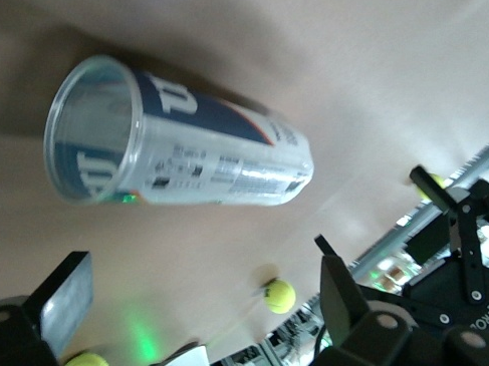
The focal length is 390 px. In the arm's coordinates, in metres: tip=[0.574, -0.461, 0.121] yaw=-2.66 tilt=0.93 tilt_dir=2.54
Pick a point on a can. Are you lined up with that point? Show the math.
Can: pixel (131, 135)
Where the gripper would land if it went straight down: (150, 183)
Error right in the image ≈ 0.000 m
Error up in the image ≈ 0.028 m
Image right, in the arm's axes = (cos(yaw), sin(yaw)) = (cos(-2.66), sin(-2.66)) = (-0.886, -0.463)
Image up, in the arm's axes = (-sin(yaw), cos(yaw)) = (0.463, -0.886)
Move = error right × image right + error up × image up = 0.000 × (-0.886, -0.463) + 0.028 × (0.463, -0.886) = (0.013, -0.025) m
Target = tip + move = (0.574, -0.461) + (0.013, -0.025) = (0.587, -0.486) m
Length of the move = √(0.013² + (-0.025)²) = 0.028 m
Lined up (within 0.02 m)? 0.028 ≥ 0.02, so no
